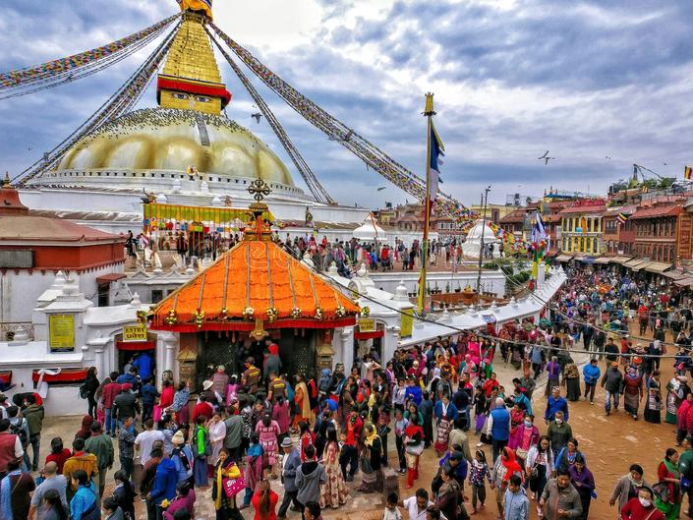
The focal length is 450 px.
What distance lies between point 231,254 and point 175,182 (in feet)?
52.7

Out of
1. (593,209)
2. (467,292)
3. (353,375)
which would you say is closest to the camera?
(353,375)

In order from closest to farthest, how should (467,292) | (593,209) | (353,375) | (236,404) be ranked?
(236,404) → (353,375) → (467,292) → (593,209)

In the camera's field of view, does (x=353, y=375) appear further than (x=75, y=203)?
No

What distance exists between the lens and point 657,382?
10.1m

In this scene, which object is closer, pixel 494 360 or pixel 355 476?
pixel 355 476

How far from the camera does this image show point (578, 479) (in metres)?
5.70

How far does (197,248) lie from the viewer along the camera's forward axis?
18032 millimetres

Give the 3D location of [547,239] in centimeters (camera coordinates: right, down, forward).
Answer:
(1195, -124, 2661)

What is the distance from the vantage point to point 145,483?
5622 millimetres

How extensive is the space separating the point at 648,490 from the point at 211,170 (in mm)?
27088

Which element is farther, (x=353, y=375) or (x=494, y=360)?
(x=494, y=360)

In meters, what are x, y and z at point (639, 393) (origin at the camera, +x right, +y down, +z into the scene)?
(7.28, 3.32, 11.17)

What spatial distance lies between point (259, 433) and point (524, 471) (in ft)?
13.0

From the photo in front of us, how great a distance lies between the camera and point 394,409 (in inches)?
351

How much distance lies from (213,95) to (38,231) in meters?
23.3

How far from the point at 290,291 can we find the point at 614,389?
25.9ft

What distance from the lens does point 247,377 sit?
28.1 feet

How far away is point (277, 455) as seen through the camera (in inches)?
283

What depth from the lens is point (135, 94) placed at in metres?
28.8

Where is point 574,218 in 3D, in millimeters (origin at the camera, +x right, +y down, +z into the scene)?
(25938, -4706, 50687)

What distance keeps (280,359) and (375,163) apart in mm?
13955

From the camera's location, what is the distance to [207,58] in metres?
32.3
